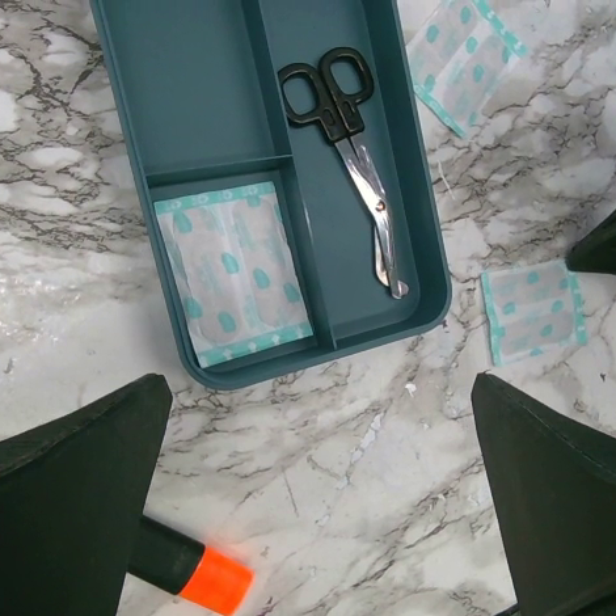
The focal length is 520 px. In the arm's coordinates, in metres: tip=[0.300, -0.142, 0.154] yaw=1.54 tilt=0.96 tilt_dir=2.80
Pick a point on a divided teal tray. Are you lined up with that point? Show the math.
Divided teal tray: pixel (192, 64)
Spot straight below the gripper: (227, 361)
Offset right in the picture ≈ -0.022 m
Offset up in the picture ≈ 0.154 m
Picture right, in the arm's axes = (cos(yaw), sin(yaw)) = (cos(1.54), sin(1.54)) = (0.031, 1.000)
Picture up, in the arm's axes = (-sin(yaw), cos(yaw)) = (-1.000, 0.031)
Move = offset right · picture right + offset up · picture up = -0.022 · (0.031, 1.000) + 0.154 · (-1.000, 0.031) = (-0.155, -0.017) m
New position = tip + move = (0.300, -0.142) + (-0.155, -0.017) = (0.145, -0.159) m
Distance to move = √((-0.155)² + (-0.017)²) = 0.156 m
Lined up (within 0.02 m)? 0.156 ≥ 0.02, so no
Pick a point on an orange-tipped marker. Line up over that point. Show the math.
Orange-tipped marker: pixel (174, 562)
Spot straight below the gripper: (227, 361)
Offset right in the picture ≈ -0.028 m
Offset up in the picture ≈ -0.100 m
Picture right, in the arm's axes = (cos(yaw), sin(yaw)) = (cos(1.54), sin(1.54)) = (0.031, 1.000)
Picture up, in the arm's axes = (-sin(yaw), cos(yaw)) = (-1.000, 0.031)
Move = offset right · picture right + offset up · picture up = -0.028 · (0.031, 1.000) + (-0.100) · (-1.000, 0.031) = (0.099, -0.031) m
New position = tip + move = (0.300, -0.142) + (0.099, -0.031) = (0.399, -0.173) m
Distance to move = √(0.099² + (-0.031)²) = 0.104 m
Lined up to begin with (within 0.02 m)? 0.104 ≥ 0.02, so no
